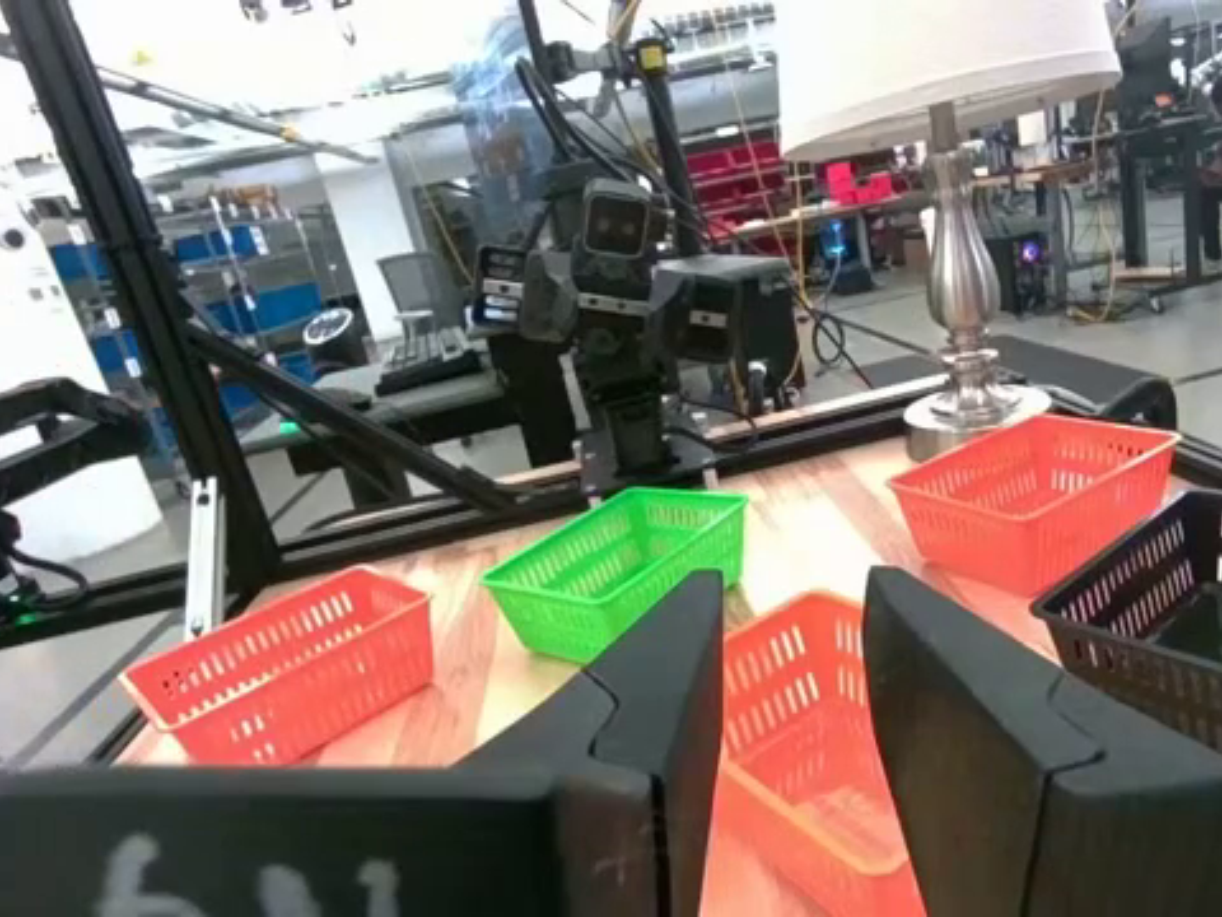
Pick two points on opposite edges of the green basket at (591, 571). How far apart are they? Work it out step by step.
True span ≈ 16.9 cm
Edges: (513, 625), (745, 503)
Apparent span = √((745 - 513)² + (625 - 503)²) = 262 px
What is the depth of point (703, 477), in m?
0.787
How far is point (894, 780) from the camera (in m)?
0.092
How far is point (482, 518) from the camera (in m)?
0.783
